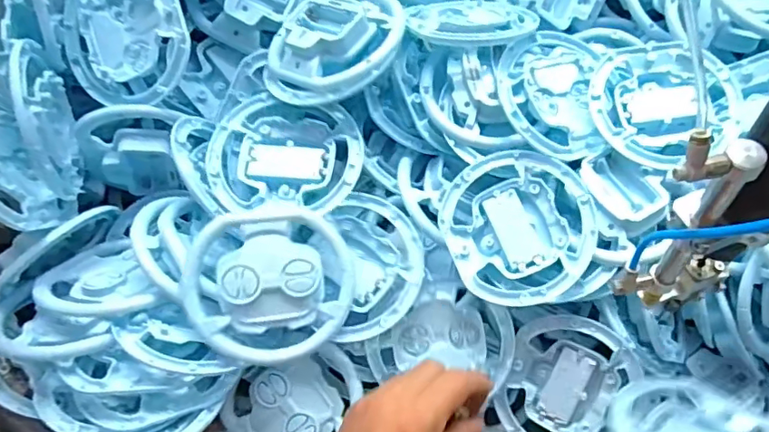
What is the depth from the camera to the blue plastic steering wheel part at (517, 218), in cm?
37.5
